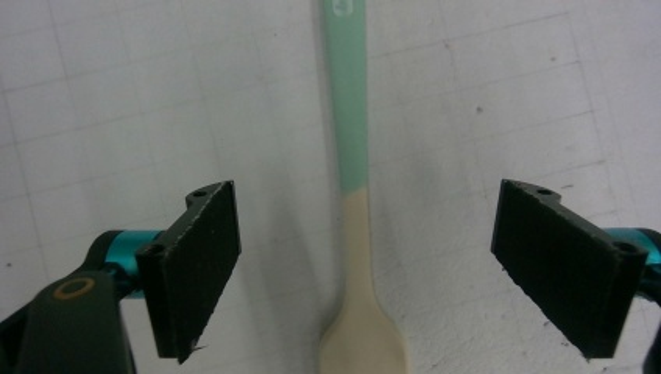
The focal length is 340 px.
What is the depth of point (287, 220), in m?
0.13
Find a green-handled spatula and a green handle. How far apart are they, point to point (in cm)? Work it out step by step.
Green-handled spatula: at (364, 346), depth ≈ 12.6 cm
Green handle: at (351, 49), depth ≈ 12.7 cm
Offset in the image plane ≈ 11.1 cm
Depth offset = 12.7 − 12.6 = 0.1 cm
Straight-line distance = √(offset in the image plane² + depth offset²) = √(11.1² + 0.1²) = 11.1 cm
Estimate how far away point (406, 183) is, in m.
0.13
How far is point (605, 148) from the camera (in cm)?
12.9
